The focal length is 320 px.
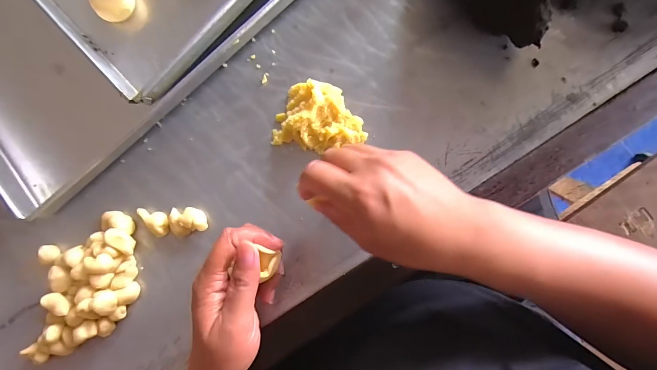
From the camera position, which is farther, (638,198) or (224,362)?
(638,198)

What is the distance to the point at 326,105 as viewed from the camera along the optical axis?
31.5 centimetres

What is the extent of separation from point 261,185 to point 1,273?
32.2cm

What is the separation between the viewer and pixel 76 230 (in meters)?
0.36

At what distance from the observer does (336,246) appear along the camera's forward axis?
1.065 ft

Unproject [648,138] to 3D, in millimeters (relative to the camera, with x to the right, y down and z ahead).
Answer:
(973, -140, 961)

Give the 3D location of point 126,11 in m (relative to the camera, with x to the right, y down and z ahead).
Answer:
(-0.204, -0.175, 0.319)

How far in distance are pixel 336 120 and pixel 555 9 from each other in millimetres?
250

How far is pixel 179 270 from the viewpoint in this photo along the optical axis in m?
0.34

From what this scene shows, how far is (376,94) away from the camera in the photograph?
335 mm

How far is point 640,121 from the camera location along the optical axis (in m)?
0.30

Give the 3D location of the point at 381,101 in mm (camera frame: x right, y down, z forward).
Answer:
(56, -88, 333)

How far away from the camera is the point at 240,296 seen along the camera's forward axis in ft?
0.79

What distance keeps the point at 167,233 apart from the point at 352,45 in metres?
0.28

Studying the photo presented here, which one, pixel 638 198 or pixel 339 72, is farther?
pixel 638 198

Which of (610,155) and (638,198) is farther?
(610,155)

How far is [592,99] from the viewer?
30.7 centimetres

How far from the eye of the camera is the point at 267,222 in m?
0.33

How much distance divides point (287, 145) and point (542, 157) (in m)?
0.25

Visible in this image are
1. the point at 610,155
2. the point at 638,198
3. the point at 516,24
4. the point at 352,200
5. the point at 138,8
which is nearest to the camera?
the point at 352,200

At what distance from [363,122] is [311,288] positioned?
0.18 metres

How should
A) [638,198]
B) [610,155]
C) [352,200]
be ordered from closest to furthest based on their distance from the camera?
1. [352,200]
2. [638,198]
3. [610,155]

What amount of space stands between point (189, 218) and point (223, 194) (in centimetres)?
4.2
